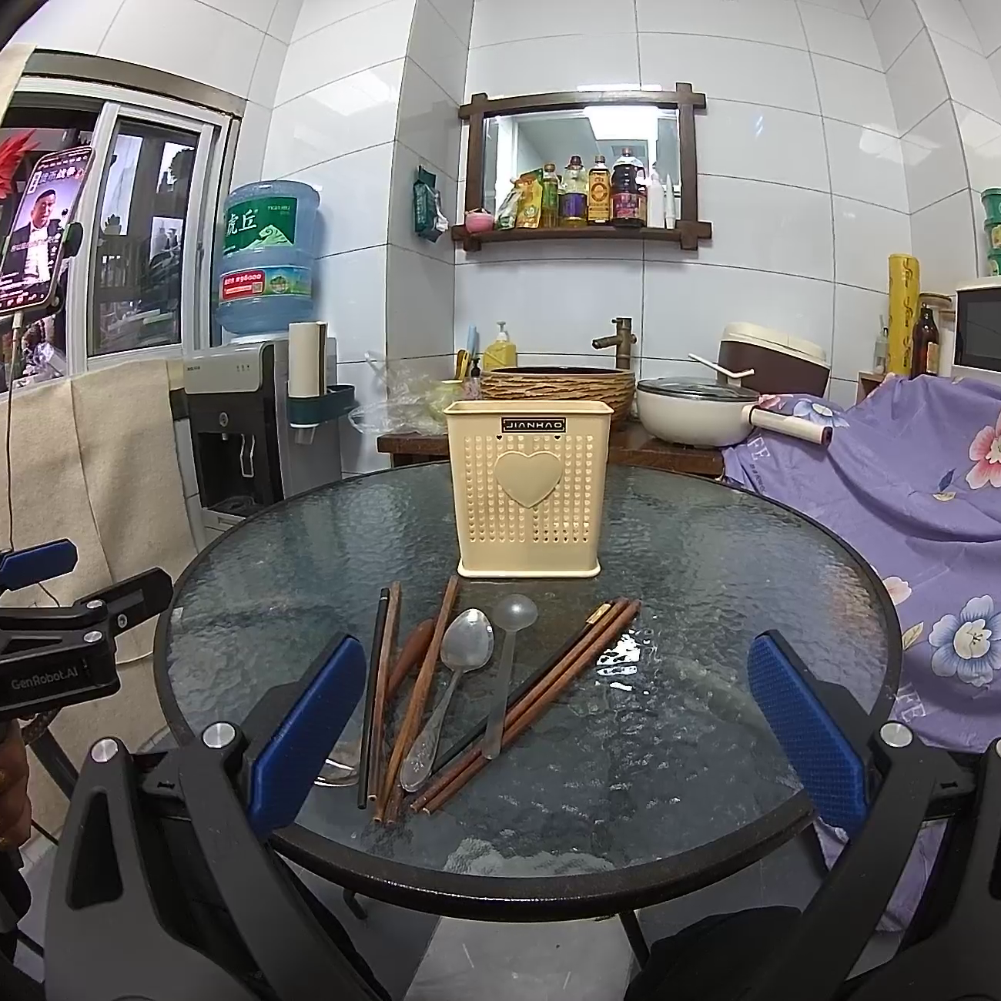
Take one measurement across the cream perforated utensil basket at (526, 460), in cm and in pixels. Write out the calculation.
Actual span ≈ 13.2 cm
Edges: (453, 488), (603, 488)
Span in pixels = 603 − 453 = 150 px
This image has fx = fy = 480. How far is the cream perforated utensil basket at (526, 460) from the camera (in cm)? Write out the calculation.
Depth = focal length × actual span / span in pixels = 480 × 13.2 / 150 = 42.2 cm
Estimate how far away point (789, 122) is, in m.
1.00
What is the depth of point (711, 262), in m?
1.23
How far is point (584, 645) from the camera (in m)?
0.33
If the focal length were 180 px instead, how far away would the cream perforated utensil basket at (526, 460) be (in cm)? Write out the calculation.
Depth = focal length × actual span / span in pixels = 180 × 13.2 / 150 = 15.8 cm
